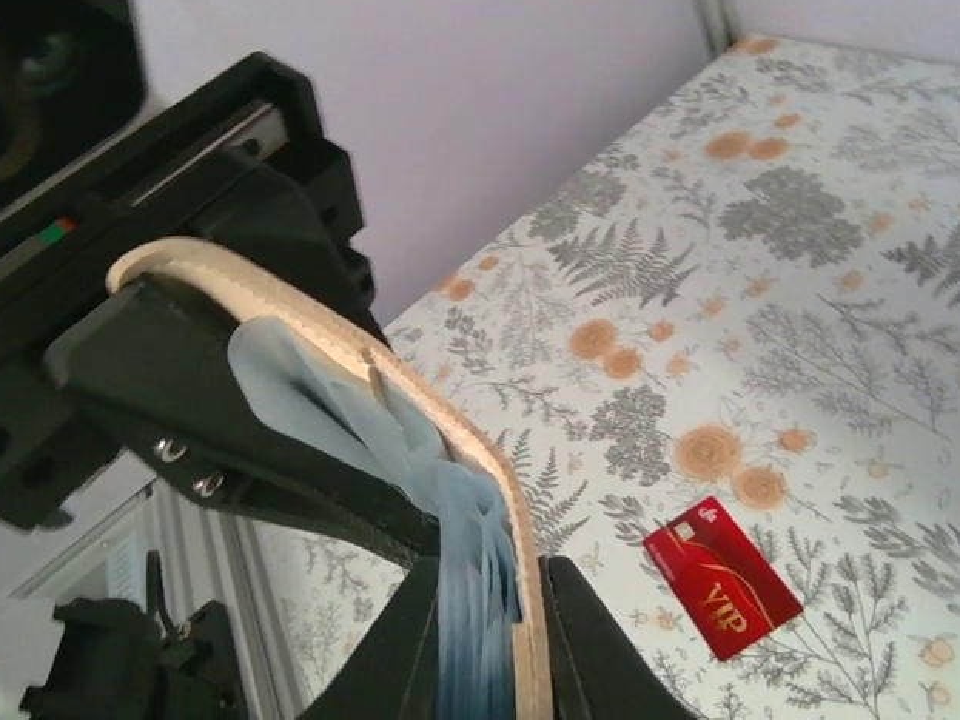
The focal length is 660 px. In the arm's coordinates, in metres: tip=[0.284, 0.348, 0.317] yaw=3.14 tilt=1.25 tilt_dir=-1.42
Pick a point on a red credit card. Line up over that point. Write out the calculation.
Red credit card: at (738, 600)
Spot straight below the gripper: (503, 591)
Offset right in the picture ~ 0.004 m
Offset up in the picture ~ 0.121 m
Picture right, in the arm's axes = (cos(yaw), sin(yaw)) = (cos(3.14), sin(3.14)) = (-1.000, 0.002)
Picture up, in the arm's axes = (-sin(yaw), cos(yaw)) = (-0.002, -1.000)
Move = offset right * picture right + offset up * picture up = 0.004 * (-1.000, 0.002) + 0.121 * (-0.002, -1.000) = (-0.004, -0.121) m
Target = tip + move = (0.284, 0.348) + (-0.004, -0.121) = (0.280, 0.227) m
Length of the move = sqrt((-0.004)**2 + (-0.121)**2) = 0.121 m
Already lined up (within 0.02 m)? 0.121 >= 0.02, so no
